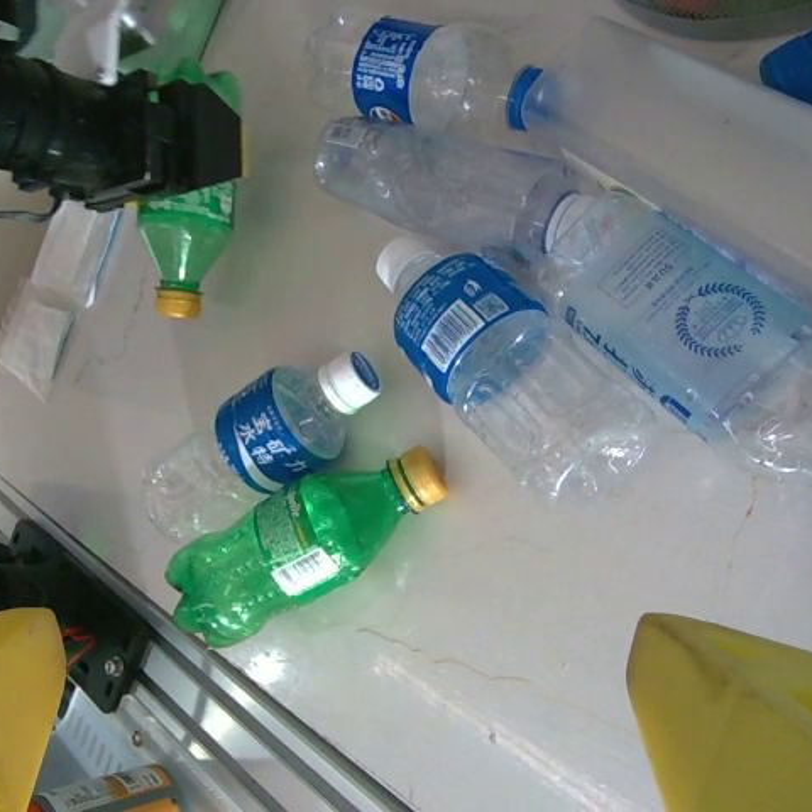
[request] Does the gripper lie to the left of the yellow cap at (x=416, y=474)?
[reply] Yes.
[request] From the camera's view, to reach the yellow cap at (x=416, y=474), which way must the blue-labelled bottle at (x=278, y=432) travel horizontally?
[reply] right
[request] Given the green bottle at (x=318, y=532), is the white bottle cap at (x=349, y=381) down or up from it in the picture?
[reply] up
